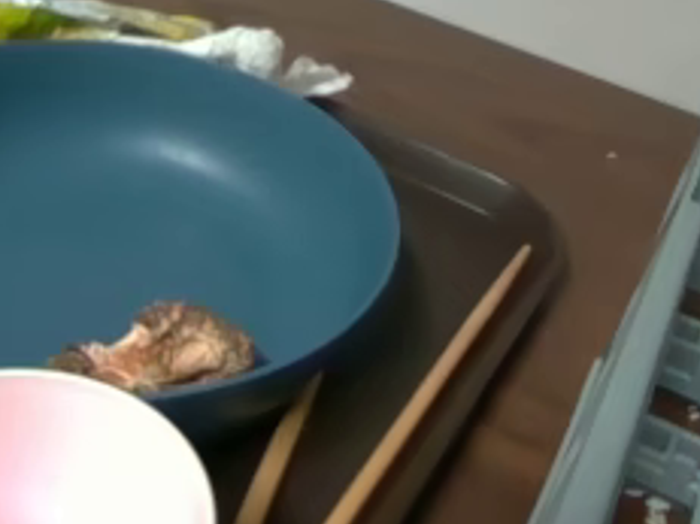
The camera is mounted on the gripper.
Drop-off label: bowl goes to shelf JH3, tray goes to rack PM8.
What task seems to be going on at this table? Clearing up after a meal
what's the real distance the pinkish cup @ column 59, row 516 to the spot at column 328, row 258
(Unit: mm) 192
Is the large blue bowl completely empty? No, there is a brownish piece of food scrap in it.
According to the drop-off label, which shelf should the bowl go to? Shelf JH3
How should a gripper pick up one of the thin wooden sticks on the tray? Pinch it gently across its thin width
